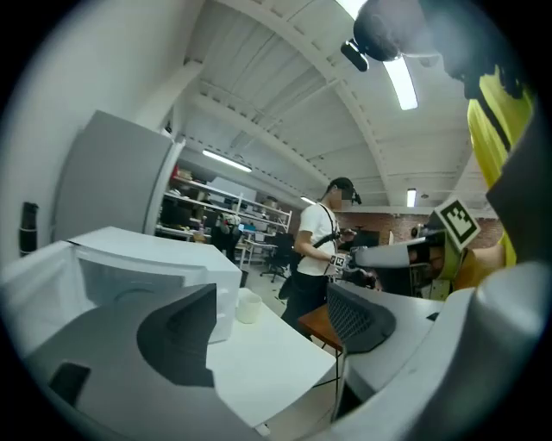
1. Tell me if the point at (216, 146) is beyond 400 cm from the camera.
No
2. What's the spatial distance between the point at (278, 157) and the point at (339, 136)?
155 cm
3. Tell me how far into the scene the point at (254, 180) sits, measured from the camera.
431 cm
4. From this vantage point, how far off is the point at (278, 157)?
306 cm
